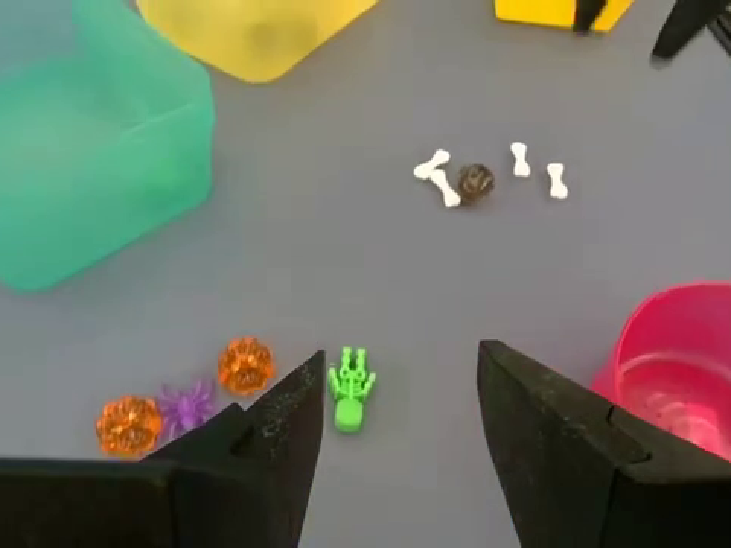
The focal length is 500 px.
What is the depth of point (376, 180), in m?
0.280
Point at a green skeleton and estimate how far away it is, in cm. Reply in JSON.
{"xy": [351, 385], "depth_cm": 20.3}
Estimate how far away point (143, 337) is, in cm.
21.8
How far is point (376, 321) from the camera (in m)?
0.231
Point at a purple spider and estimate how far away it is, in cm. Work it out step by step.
Position in the image: (185, 405)
Endpoints: (161, 413), (213, 409)
Size in the image = √((213 − 161)² + (413 − 409)²) = 52 px
Physical size ≈ 2.0 cm
Depth = focal length × physical size / size in the image = 500 × 2.0 / 52 = 19.2 cm
